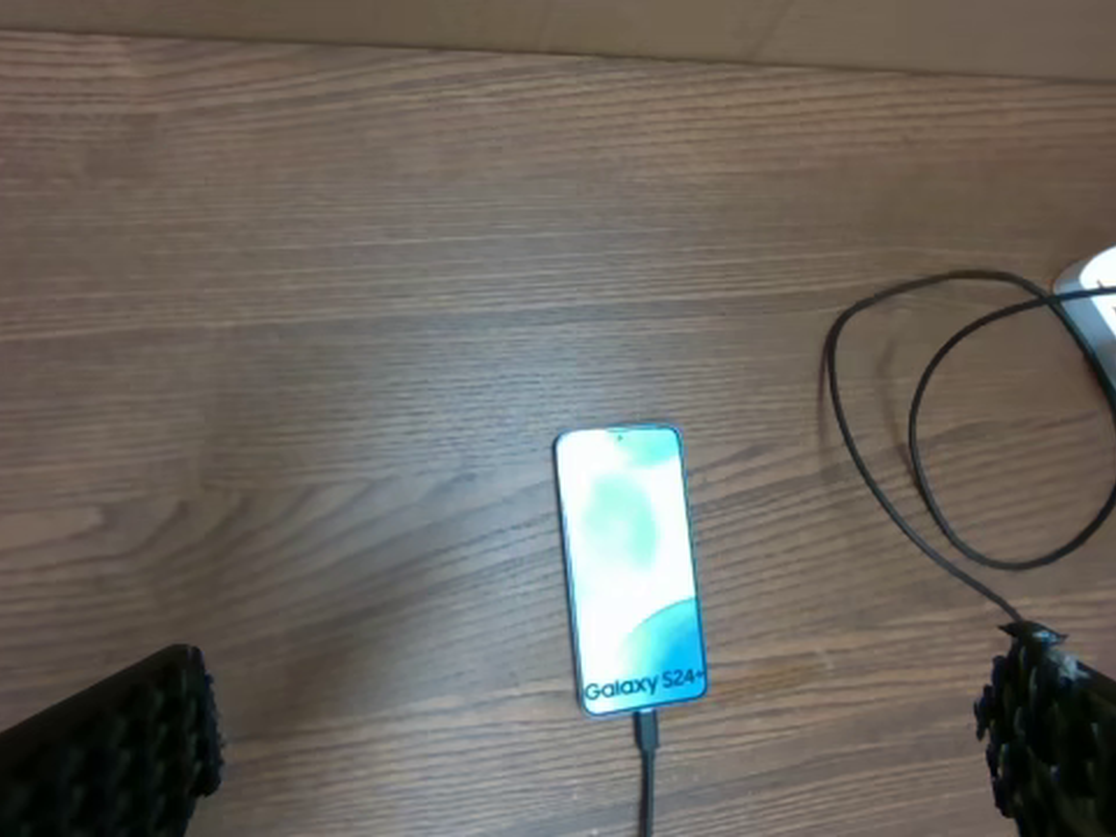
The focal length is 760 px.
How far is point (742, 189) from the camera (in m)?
0.492
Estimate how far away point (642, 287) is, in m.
0.465
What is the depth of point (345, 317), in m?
0.418
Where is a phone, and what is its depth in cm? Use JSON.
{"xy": [619, 473], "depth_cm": 43.6}
